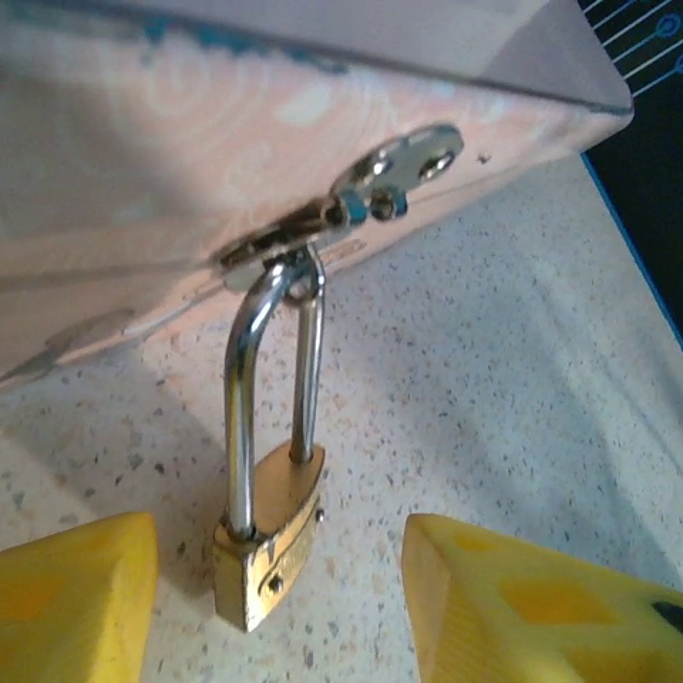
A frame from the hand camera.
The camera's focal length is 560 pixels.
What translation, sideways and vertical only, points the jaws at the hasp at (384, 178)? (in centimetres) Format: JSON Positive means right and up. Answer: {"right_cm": 1.4, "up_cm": 5.8}
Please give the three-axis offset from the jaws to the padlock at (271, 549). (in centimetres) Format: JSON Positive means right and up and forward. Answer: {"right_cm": -0.1, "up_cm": -0.4, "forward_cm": 0.3}
